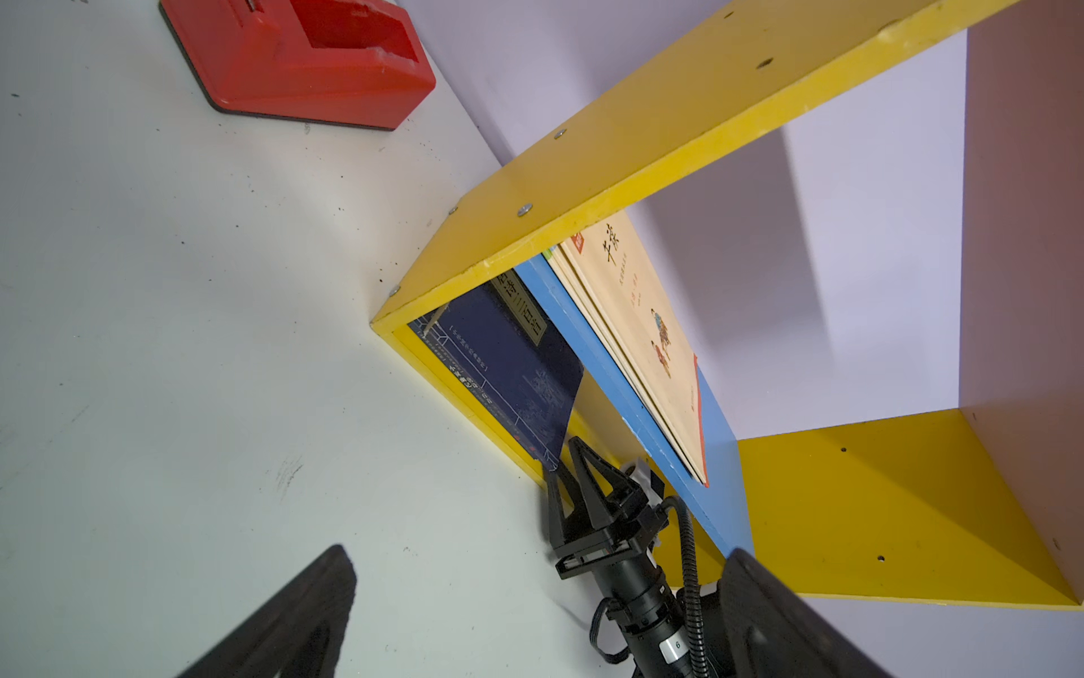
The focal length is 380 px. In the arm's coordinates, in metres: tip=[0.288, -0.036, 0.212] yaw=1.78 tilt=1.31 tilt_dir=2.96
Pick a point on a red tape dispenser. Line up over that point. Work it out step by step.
Red tape dispenser: pixel (306, 60)
Where the gripper would land: (222, 604)
Error right in the picture ≈ -0.096 m, after correcting for the viewing angle (in raw pixels, the point is right of the landing spot)
Error up in the picture ≈ 0.255 m
Picture right, in the arm's axes = (cos(yaw), sin(yaw)) = (cos(1.78), sin(1.78)) = (-0.208, 0.978)
Picture up, in the arm's axes = (-sin(yaw), cos(yaw)) = (-0.978, -0.208)
Move = error right · picture right + error up · picture up = -0.096 · (-0.208, 0.978) + 0.255 · (-0.978, -0.208) = (-0.229, -0.147) m
New position = tip + move = (0.288, -0.036) + (-0.229, -0.147) = (0.059, -0.183) m
Length of the move = √((-0.229)² + (-0.147)²) = 0.272 m
Lined up before the move (within 0.02 m)? 0.272 ≥ 0.02, so no
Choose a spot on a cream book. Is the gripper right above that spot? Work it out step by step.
Cream book: pixel (600, 262)
Where the gripper would land: (222, 604)
Error right in the picture ≈ 0.090 m
Error up in the picture ≈ 0.191 m
Picture right, in the arm's axes = (cos(yaw), sin(yaw)) = (cos(1.78), sin(1.78)) = (-0.208, 0.978)
Picture up, in the arm's axes = (-sin(yaw), cos(yaw)) = (-0.978, -0.208)
Move = error right · picture right + error up · picture up = 0.090 · (-0.208, 0.978) + 0.191 · (-0.978, -0.208) = (-0.206, 0.048) m
New position = tip + move = (0.288, -0.036) + (-0.206, 0.048) = (0.082, 0.012) m
Length of the move = √((-0.206)² + 0.048²) = 0.212 m
Lined up (within 0.02 m)? 0.212 ≥ 0.02, so no
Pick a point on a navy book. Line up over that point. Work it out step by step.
Navy book: pixel (491, 335)
Where the gripper would land: (222, 604)
Error right in the picture ≈ 0.111 m
Error up in the picture ≈ 0.198 m
Picture right, in the arm's axes = (cos(yaw), sin(yaw)) = (cos(1.78), sin(1.78)) = (-0.208, 0.978)
Picture up, in the arm's axes = (-sin(yaw), cos(yaw)) = (-0.978, -0.208)
Move = error right · picture right + error up · picture up = 0.111 · (-0.208, 0.978) + 0.198 · (-0.978, -0.208) = (-0.217, 0.067) m
New position = tip + move = (0.288, -0.036) + (-0.217, 0.067) = (0.071, 0.031) m
Length of the move = √((-0.217)² + 0.067²) = 0.227 m
Lined up before the move (within 0.02 m)? 0.227 ≥ 0.02, so no
